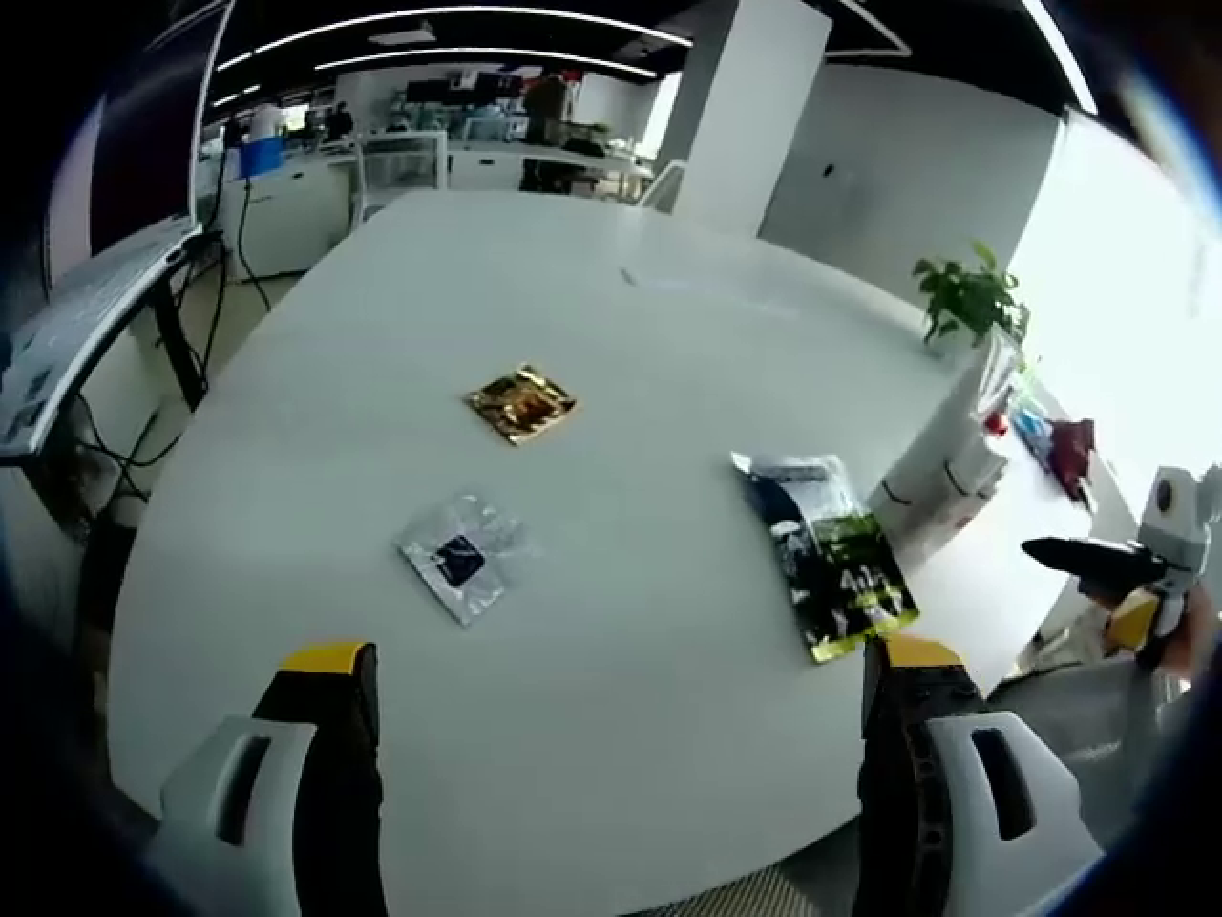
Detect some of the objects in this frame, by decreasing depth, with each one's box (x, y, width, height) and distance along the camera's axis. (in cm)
- white chair: [636, 160, 51, 54]; 242.7 cm
- white chair: [351, 130, 98, 101]; 125.4 cm
- gold foil packet: [464, 363, 113, 82]; 28.6 cm
- clear plastic packet: [731, 453, 187, 210]; 23.1 cm
- clear plastic packet: [393, 493, 136, 134]; 19.9 cm

